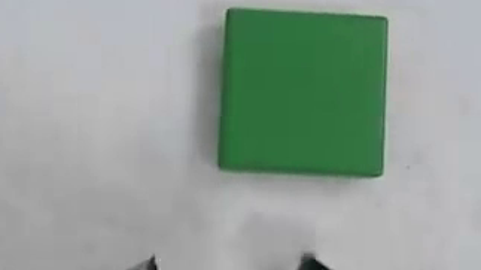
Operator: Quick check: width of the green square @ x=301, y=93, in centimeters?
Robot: Roughly 3.4 cm.
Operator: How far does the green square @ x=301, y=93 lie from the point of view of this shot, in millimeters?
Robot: Its depth is about 142 mm.
